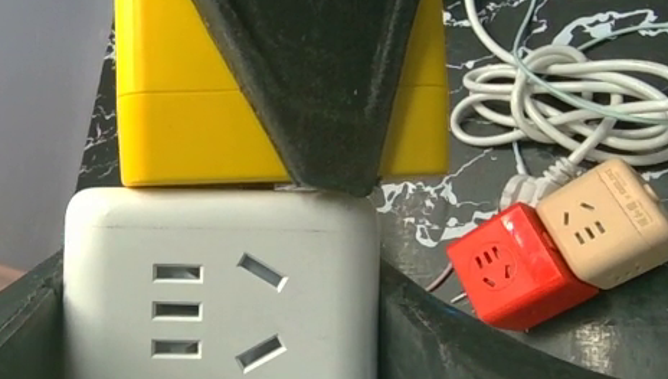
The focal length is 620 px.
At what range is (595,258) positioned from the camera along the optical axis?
0.391 m

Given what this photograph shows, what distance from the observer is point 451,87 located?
21.38 inches

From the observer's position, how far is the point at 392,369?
0.110m

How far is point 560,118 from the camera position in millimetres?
459

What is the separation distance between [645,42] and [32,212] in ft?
2.200

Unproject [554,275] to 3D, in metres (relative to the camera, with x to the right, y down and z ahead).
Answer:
(0.127, 0.051, 0.391)

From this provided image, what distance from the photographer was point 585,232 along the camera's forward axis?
396mm

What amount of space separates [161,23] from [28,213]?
28.92 inches

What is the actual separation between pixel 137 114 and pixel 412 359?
5.9cm

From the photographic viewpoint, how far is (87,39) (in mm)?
843

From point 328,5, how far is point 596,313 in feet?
1.289

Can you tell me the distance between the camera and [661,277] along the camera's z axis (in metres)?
0.425

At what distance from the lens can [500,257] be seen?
413 mm

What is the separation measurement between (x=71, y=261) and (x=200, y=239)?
23mm

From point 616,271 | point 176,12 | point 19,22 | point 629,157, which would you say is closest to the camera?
point 176,12

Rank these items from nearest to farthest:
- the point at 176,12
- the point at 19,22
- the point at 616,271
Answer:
the point at 176,12 → the point at 616,271 → the point at 19,22

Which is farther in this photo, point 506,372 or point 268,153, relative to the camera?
point 268,153

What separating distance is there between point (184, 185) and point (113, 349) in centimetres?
3.0

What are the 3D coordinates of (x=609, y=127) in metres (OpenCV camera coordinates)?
(0.180, -0.041, 0.445)

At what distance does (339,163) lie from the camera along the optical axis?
0.329ft

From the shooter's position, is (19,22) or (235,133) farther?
(19,22)

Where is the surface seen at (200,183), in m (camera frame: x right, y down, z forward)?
(-0.023, -0.001, 0.105)

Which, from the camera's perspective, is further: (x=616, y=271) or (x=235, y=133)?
(x=616, y=271)
